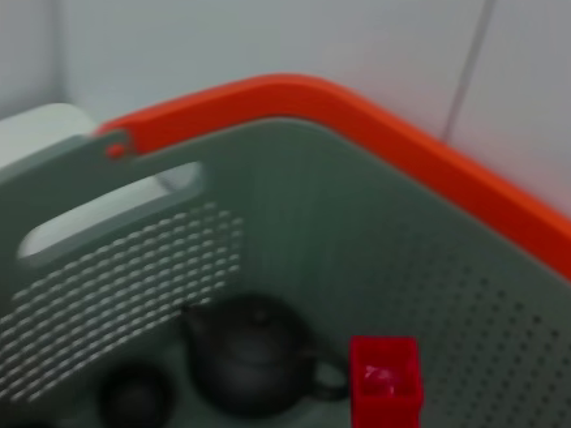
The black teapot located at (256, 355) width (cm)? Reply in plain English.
From the image, the width of the black teapot located at (256, 355) is estimated at 8.0 centimeters.
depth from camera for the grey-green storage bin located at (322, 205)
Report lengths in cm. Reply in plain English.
The depth of the grey-green storage bin located at (322, 205) is 47.4 centimeters.
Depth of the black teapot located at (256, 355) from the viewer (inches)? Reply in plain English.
The depth of the black teapot located at (256, 355) is 18.9 inches.
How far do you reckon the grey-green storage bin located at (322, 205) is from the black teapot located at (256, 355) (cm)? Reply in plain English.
Straight-line distance, the grey-green storage bin located at (322, 205) to the black teapot located at (256, 355): 10.0 centimeters.
